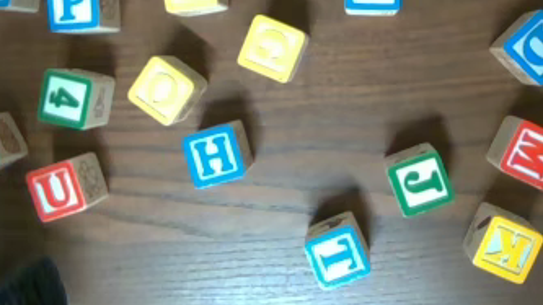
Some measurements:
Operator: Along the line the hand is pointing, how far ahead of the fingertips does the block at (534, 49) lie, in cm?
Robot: 19.5 cm or so.
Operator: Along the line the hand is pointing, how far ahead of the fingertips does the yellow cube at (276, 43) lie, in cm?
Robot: 20.6 cm or so.
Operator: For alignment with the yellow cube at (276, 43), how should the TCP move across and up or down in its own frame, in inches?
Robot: It's 0.9 in left and 1.1 in down.
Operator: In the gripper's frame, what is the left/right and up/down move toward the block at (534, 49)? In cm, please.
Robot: Move 11.7 cm right and 2.7 cm down.
